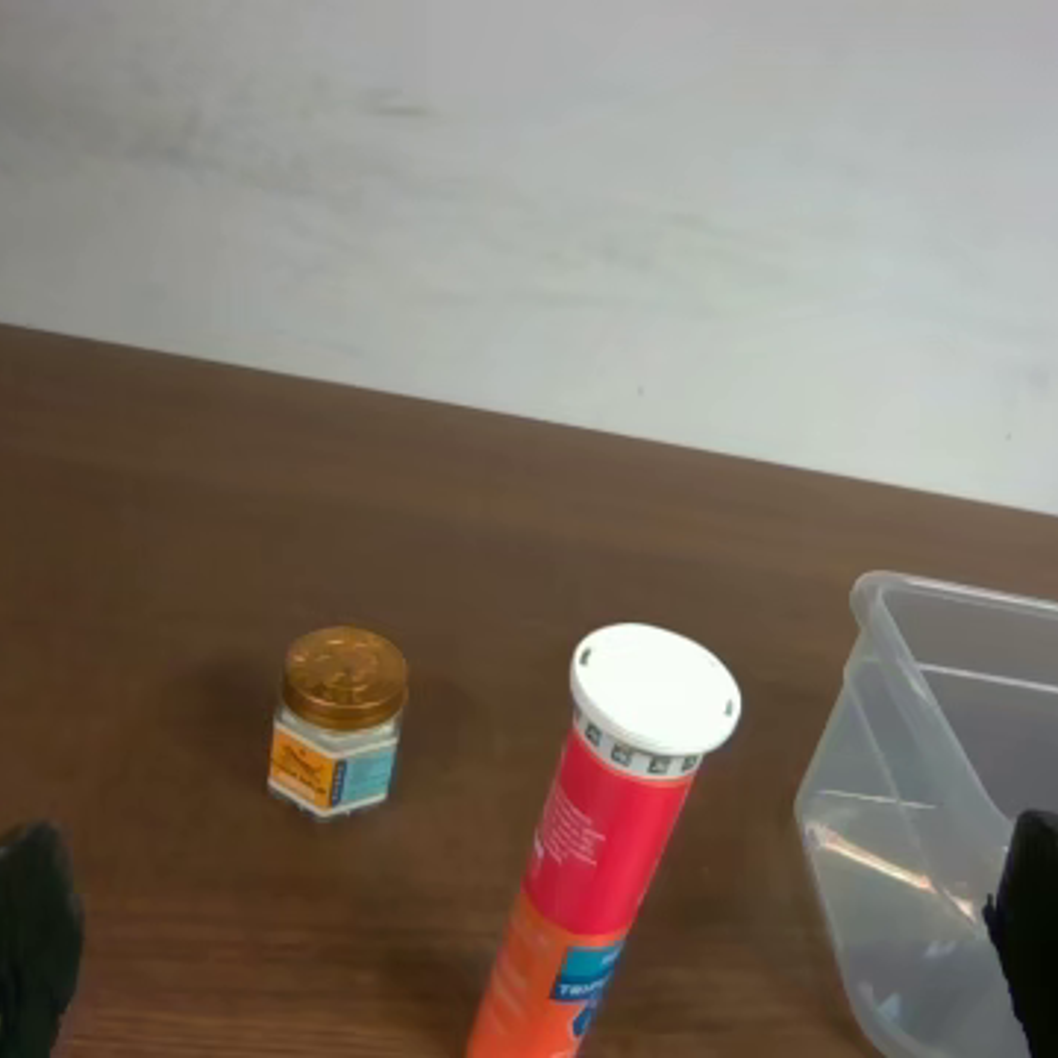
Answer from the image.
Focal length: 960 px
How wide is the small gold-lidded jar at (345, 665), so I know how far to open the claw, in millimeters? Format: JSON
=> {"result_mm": 38}
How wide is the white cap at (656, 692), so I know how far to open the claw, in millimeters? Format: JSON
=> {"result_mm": 33}
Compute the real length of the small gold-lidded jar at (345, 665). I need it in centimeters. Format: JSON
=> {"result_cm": 6.2}
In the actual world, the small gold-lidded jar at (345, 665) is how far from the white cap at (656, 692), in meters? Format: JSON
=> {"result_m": 0.147}
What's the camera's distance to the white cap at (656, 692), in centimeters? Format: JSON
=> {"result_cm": 18.1}
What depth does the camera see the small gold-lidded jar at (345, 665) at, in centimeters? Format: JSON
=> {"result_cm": 30.0}
